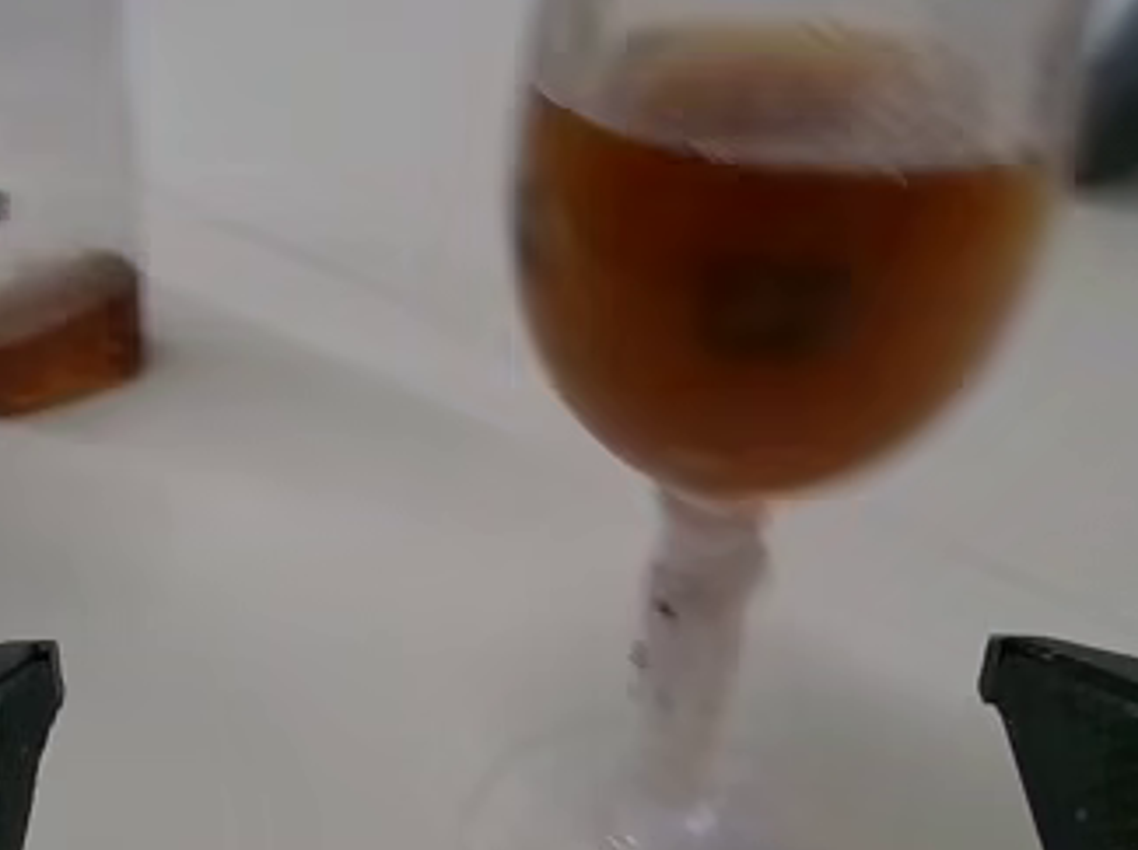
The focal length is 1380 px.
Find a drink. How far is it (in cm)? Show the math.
Location: (772, 250)
Edge pixels: (519, 262), (1027, 262)
Size in the image = 1027 − 519 = 508 px
Physical size ≈ 6.1 cm
Depth = focal length × physical size / size in the image = 1380 × 6.1 / 508 = 16.6 cm
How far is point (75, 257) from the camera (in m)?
0.368
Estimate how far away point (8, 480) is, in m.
0.351
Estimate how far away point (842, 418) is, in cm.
16.6
